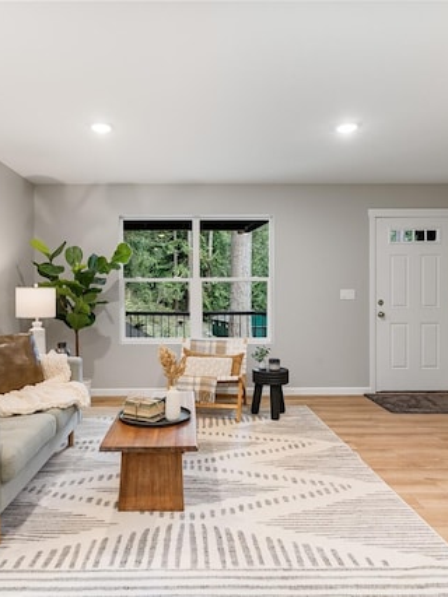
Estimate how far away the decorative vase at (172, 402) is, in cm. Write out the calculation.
Opposite edges: (173, 386), (172, 421)
Physical size ≈ 21.5 cm
Size in the image = √((173 − 172)² + (421 − 386)²) = 35 px
Focal length ≈ 430 px
Distance = focal length × physical size / size in the image = 430 × 21.5 / 35 = 264.1 cm
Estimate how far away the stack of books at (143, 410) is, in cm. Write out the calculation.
Opposite edges: (122, 406), (164, 409)
Physical size ≈ 25.6 cm
Size in the image = √((164 − 122)² + (409 − 406)²) = 42 px
Distance = focal length × physical size / size in the image = 430 × 25.6 / 42 = 262.1 cm
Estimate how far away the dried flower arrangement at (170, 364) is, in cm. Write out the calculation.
Opposite edges: (162, 345), (174, 387)
Physical size ≈ 29.0 cm
Size in the image = √((174 − 162)² + (387 − 345)²) = 44 px
Distance = focal length × physical size / size in the image = 430 × 29.0 / 44 = 283.4 cm
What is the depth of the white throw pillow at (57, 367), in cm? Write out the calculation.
Opposite edges: (53, 350), (53, 380)
Physical size ≈ 23.4 cm
Size in the image = 380 − 350 = 30 px
Distance = focal length × physical size / size in the image = 430 × 23.4 / 30 = 335.4 cm
